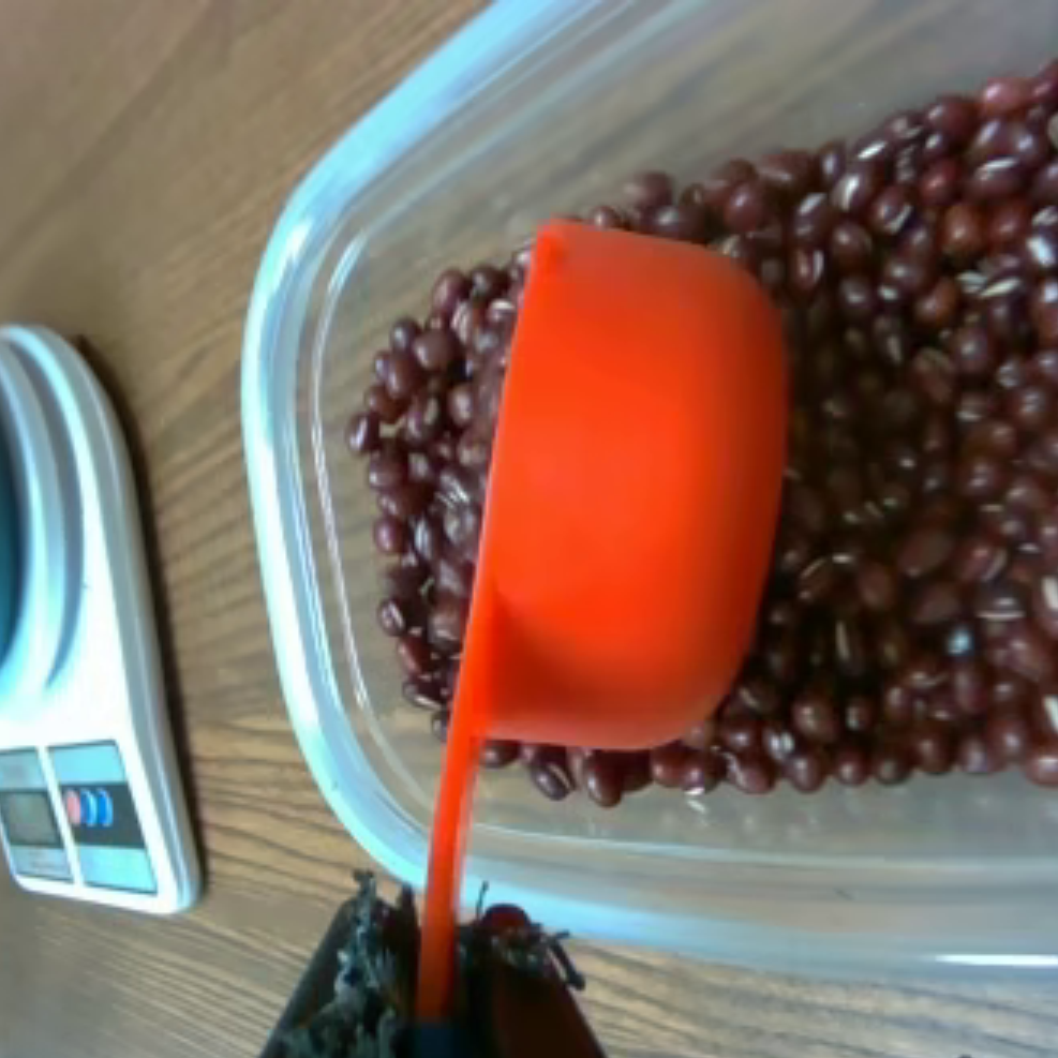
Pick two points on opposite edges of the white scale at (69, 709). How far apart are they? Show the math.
Real span ≈ 21.3 cm
Edge pixels: (5, 326), (103, 903)
Span in pixels = sqrt((103 - 5)^2 + (903 - 326)^2) = 585 px
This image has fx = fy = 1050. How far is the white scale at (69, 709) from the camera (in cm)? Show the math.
Distance = focal length * real span / span in pixels = 1050 * 21.3 / 585 = 38.2 cm
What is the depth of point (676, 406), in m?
0.10
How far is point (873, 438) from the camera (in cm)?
14.7
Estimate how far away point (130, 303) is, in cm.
36.6
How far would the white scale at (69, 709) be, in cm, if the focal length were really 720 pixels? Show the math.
Distance = focal length * real span / span in pixels = 720 * 21.3 / 585 = 26.2 cm
